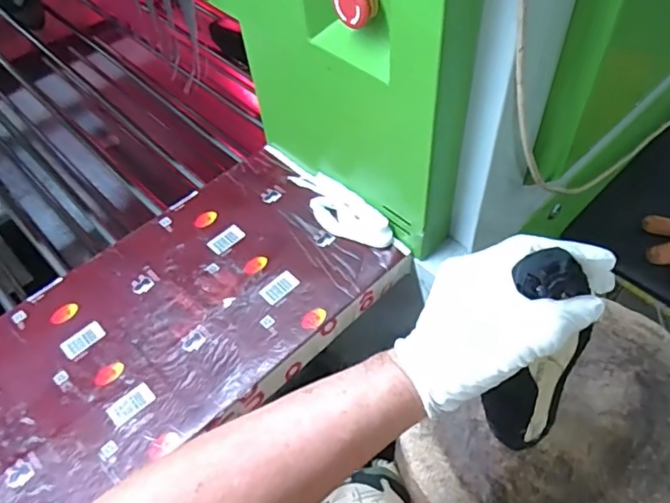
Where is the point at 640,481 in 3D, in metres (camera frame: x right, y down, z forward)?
(0.282, 0.212, 0.482)

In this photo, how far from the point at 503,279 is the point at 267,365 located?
0.252 metres

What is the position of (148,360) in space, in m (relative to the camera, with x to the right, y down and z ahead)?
(-0.178, 0.103, 0.518)

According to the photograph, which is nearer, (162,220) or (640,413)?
(640,413)

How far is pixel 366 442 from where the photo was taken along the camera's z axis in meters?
0.329

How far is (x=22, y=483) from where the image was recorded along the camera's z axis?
1.501ft

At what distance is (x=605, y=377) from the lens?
1.793 feet

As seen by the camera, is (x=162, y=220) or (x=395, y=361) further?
(x=162, y=220)

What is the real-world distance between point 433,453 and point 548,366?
17.5 cm

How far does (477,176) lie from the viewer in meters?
0.500

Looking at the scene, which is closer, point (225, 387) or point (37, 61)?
point (225, 387)

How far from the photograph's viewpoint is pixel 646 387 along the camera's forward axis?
20.91 inches

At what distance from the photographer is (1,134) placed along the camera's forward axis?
119.6 cm

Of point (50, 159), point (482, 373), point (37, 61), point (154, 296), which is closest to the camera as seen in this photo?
point (482, 373)

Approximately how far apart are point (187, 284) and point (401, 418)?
0.313 meters

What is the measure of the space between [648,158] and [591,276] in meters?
0.646

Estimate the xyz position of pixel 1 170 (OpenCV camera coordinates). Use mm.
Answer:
(-727, -178, 1200)

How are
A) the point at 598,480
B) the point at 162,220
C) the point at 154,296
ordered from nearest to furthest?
1. the point at 598,480
2. the point at 154,296
3. the point at 162,220

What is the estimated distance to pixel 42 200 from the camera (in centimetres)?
107.3

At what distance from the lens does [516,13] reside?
1.189 ft

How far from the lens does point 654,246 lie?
2.574 feet

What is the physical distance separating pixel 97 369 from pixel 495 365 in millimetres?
377

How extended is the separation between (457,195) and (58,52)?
117.1 cm
